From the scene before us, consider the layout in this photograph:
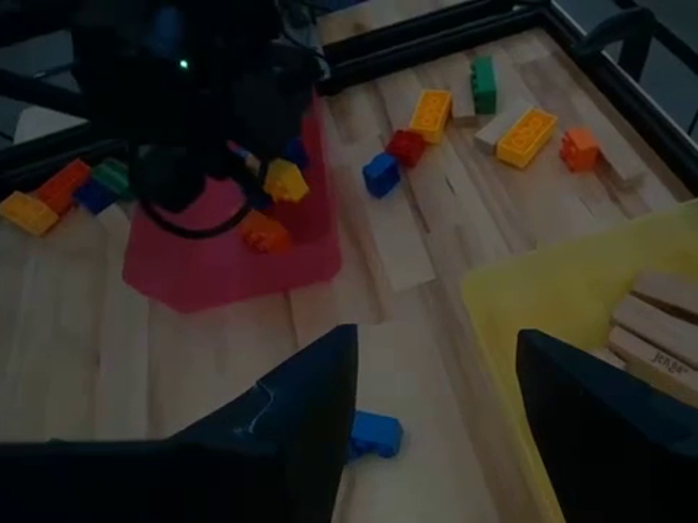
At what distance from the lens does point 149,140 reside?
1.006 ft

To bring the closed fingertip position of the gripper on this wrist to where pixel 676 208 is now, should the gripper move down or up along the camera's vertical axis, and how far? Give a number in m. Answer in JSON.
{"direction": "up", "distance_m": 0.060}

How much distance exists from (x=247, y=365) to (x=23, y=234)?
0.352 meters

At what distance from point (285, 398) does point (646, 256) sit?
1.306 feet

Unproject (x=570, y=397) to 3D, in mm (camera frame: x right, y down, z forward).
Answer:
(37, 23, 76)

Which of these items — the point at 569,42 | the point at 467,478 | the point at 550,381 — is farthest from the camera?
the point at 569,42

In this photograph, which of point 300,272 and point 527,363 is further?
point 300,272

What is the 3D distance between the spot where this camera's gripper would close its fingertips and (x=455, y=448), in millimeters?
268

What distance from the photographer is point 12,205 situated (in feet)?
1.899

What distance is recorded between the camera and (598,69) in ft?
1.654

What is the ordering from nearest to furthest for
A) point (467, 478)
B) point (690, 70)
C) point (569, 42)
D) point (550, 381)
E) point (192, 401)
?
point (550, 381)
point (467, 478)
point (192, 401)
point (569, 42)
point (690, 70)

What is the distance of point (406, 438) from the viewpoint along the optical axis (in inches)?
13.90

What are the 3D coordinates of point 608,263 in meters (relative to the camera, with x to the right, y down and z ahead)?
(0.216, 0.002, 0.372)

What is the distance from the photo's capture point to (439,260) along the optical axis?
43.1 centimetres

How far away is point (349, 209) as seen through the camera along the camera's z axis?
48.9cm

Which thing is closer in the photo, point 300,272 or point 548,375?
point 548,375

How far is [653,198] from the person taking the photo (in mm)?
413

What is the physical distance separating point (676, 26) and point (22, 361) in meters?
2.310

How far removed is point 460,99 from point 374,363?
0.322 meters

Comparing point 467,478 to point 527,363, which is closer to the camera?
point 527,363

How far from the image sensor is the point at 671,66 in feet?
5.384

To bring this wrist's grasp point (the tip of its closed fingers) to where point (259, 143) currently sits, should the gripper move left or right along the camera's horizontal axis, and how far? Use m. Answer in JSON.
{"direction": "left", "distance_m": 0.088}

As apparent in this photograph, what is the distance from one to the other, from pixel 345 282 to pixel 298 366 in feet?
1.177

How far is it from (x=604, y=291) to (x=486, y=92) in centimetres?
25.3

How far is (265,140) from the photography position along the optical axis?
0.360 metres

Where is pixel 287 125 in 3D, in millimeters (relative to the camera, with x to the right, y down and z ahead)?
(-46, -104, 366)

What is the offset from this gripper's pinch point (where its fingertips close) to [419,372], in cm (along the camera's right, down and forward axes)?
(3.6, 7.1, 27.1)
